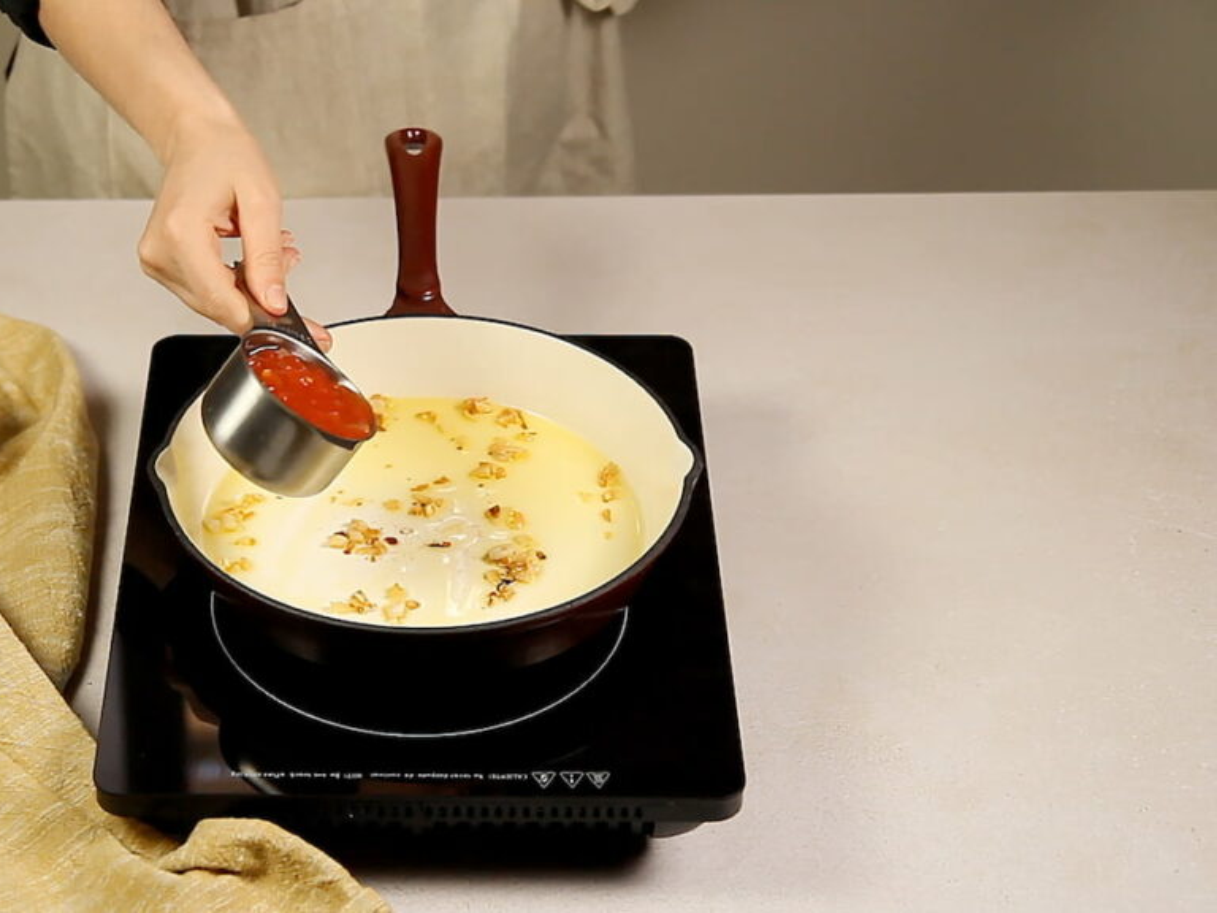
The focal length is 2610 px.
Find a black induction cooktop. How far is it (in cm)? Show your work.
Location: (417, 731)
Opposite edges: (106, 682), (734, 698)
Size in pixels = √((734 − 106)² + (698 − 682)²) = 628 px
True size ≈ 27.6 cm
Depth = focal length × true size / size in pixels = 2610 × 27.6 / 628 = 114.7 cm
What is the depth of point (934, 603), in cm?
129.6
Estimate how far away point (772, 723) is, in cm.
122.7
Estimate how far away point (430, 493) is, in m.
1.28
